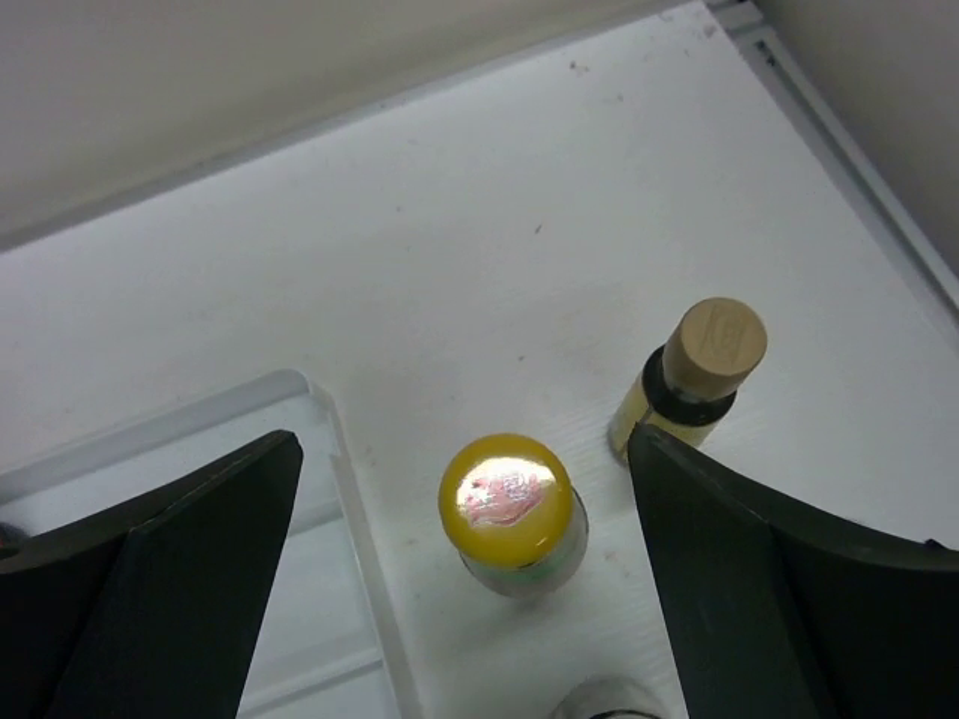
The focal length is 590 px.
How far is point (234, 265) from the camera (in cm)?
40.2
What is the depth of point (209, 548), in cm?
10.0
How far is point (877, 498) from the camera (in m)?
0.309
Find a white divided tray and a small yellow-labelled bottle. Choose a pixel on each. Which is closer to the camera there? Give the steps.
White divided tray: pixel (321, 659), depth ≈ 30.8 cm
Small yellow-labelled bottle: pixel (511, 508), depth ≈ 13.7 cm
Compare the depths: 13.7 < 30.8
Answer: small yellow-labelled bottle
